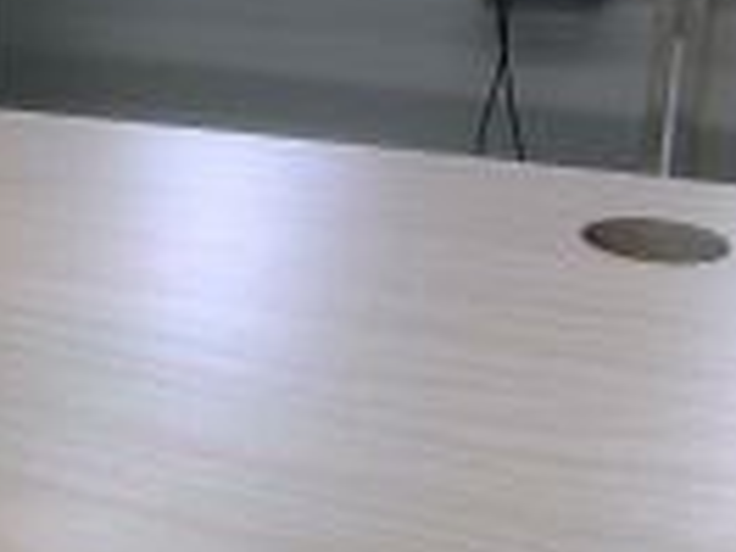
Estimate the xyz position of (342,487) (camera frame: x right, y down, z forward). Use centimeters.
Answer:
(-0.6, 4.5, 26.5)

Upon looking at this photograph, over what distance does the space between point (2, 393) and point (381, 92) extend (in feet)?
4.420

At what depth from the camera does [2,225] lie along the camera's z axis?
0.418 m

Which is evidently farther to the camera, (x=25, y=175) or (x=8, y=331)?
(x=25, y=175)

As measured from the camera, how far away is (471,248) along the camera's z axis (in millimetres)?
416

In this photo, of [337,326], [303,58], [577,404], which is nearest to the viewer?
[577,404]

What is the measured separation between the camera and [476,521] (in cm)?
25.6

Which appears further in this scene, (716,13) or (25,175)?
(716,13)

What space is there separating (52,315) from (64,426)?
0.069 m

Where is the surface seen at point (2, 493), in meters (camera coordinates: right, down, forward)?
(-0.078, 0.046, 0.253)

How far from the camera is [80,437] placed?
27.8 cm

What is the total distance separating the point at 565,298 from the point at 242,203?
0.453 ft

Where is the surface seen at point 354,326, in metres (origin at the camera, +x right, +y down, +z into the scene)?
(-0.005, 0.014, 0.350)

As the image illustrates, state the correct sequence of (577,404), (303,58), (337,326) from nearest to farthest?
(577,404) < (337,326) < (303,58)

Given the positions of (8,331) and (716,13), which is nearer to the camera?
(8,331)

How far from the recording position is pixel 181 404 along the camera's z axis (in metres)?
0.297

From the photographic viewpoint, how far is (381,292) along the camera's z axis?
376mm

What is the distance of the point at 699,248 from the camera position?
42.6 cm

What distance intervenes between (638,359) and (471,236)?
0.347 feet

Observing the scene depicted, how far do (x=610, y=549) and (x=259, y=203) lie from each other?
0.241 metres

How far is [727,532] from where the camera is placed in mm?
257

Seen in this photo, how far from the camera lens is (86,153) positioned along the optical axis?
0.511 metres

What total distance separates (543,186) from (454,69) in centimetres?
111.5
